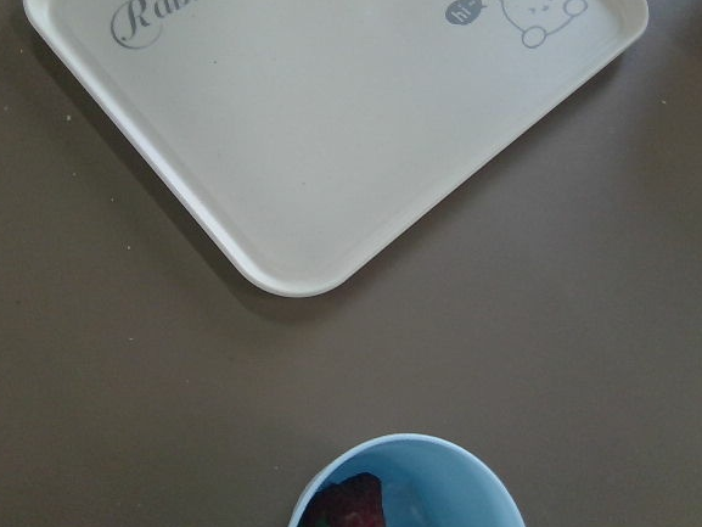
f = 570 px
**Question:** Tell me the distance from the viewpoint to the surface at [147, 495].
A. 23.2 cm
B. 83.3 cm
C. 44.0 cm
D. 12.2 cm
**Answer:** A

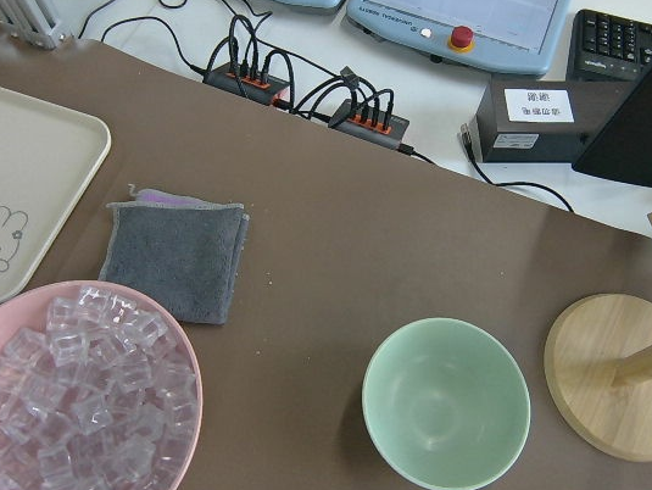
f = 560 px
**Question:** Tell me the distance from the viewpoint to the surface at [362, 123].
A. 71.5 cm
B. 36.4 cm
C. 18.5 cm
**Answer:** A

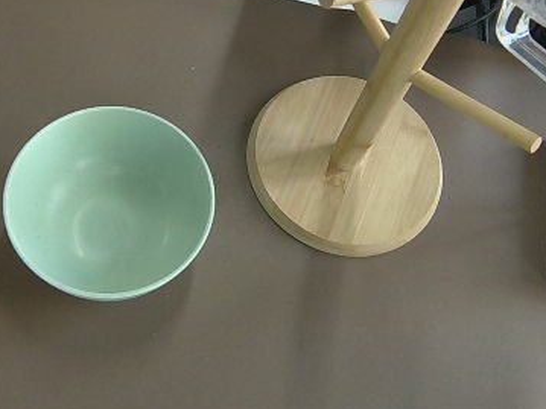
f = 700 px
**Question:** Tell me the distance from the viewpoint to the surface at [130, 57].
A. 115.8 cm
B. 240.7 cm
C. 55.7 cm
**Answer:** C

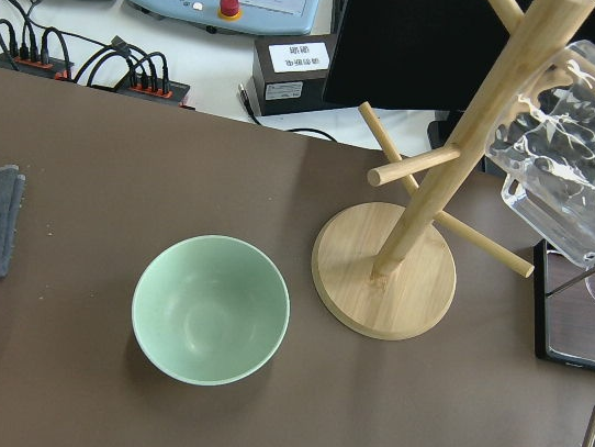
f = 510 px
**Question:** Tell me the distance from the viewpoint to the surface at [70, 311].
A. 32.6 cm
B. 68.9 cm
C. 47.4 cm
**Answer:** C

